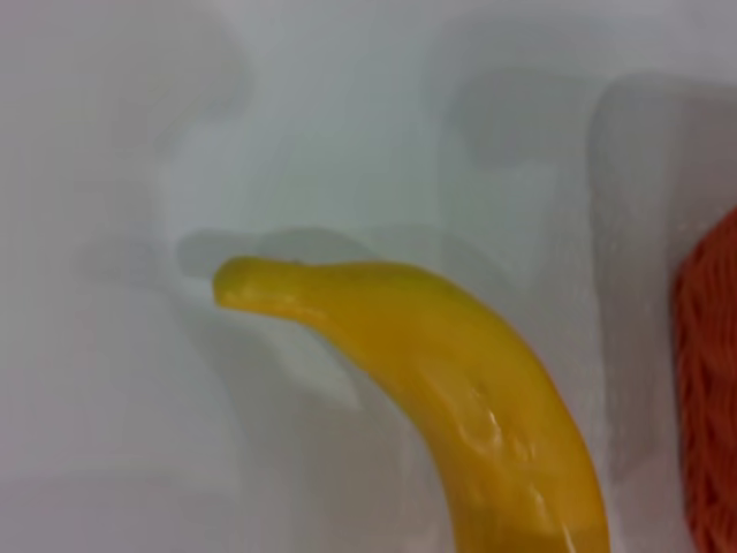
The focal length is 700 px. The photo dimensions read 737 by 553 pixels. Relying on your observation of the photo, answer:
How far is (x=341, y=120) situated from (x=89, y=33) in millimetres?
74

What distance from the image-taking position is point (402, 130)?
22.3 centimetres

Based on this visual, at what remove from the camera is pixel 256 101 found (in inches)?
8.21

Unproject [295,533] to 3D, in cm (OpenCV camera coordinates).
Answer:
(-1.9, 7.5, 20.9)

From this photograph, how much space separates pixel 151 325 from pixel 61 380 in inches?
1.07

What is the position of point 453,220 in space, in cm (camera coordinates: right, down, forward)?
(3.0, -1.9, 22.7)

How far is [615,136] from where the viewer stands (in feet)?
0.814

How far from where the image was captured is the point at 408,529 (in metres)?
0.218

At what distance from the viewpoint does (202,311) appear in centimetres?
20.2

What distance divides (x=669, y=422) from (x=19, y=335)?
211 mm

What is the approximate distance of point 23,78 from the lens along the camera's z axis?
19.1 cm

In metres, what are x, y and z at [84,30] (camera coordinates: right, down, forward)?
(-0.076, -0.068, 0.194)

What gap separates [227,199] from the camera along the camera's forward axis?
205 mm

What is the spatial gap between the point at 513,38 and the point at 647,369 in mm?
123

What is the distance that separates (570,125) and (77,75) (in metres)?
0.157

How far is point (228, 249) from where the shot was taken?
205mm

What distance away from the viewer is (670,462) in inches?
9.78
